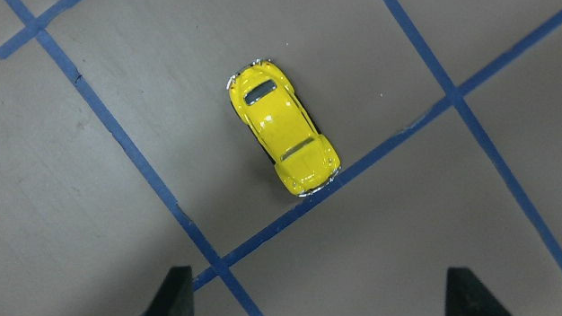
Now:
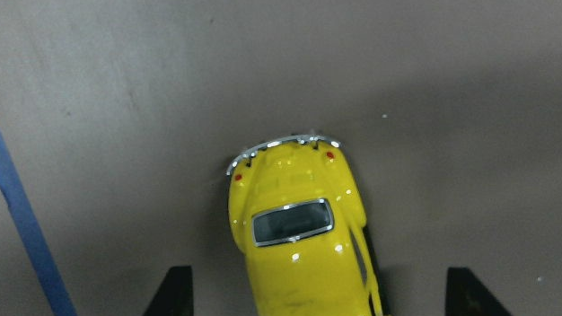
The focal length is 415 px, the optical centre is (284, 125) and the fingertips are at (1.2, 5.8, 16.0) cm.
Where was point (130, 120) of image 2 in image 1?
[172, 84]
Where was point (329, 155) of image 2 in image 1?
[268, 64]
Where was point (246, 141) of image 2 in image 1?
[230, 73]
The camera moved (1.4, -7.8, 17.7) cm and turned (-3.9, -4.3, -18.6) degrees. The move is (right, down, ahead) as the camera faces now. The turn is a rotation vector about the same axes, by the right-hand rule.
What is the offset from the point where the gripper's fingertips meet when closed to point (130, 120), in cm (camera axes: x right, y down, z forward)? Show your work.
Match in image 1: (172, 84)
Lens distortion: small
Corrected for the turn = (172, 84) rotated by (3.9, 4.3, 18.6) degrees = (226, 28)
Parallax in x = 226 - 130 = 96 px
Pixels from centre = 226 - 284 = -58 px
Depth = (focal length * move right - pixels from centre * move ahead) / parallax = (415 * 1.4 - (-58) * 17.7) / 96 = (581 - (-1026.6)) / 96 = 1607.6 / 96 = 16.7 cm
Right of the camera = (x - centre x) * depth / focal length = (130 - 284) * 16.7 / 415 = -6.2 cm
Down from the camera = (y - centre y) * depth / focal length = (120 - 125) * 16.7 / 415 = -0.2 cm
Offset = (right, down, depth) - fingertips = (-6.2, -0.2, 16.7) - (1.2, 5.8, 16.0) = (-7.4, -6.0, 0.7) cm
Would closing now pinch that exact spot? no
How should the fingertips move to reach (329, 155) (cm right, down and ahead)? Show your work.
Match in image 1: (268, 64)
Lens distortion: small
Corrected for the turn = (268, 64) rotated by (3.9, 4.3, 18.6) degrees = (324, 38)
Parallax in y = 38 - 155 = -117 px
Pixels from centre = 38 - 125 = -87 px
Depth = (focal length * move down - pixels from centre * move ahead) / parallax = (415 * (-7.8) - (-87) * 17.7) / (-117) = (-3237 - (-1539.9)) / (-117) = -1697.1 / (-117) = 14.5 cm
Right of the camera = (x - centre x) * depth / focal length = (329 - 284) * 14.5 / 415 = 1.6 cm
Down from the camera = (y - centre y) * depth / focal length = (155 - 125) * 14.5 / 415 = 1.0 cm
Offset = (right, down, depth) - fingertips = (1.6, 1.0, 14.5) - (1.2, 5.8, 16.0) = (0.4, -4.8, -1.5) cm
Would closing now pinch that exact spot? no
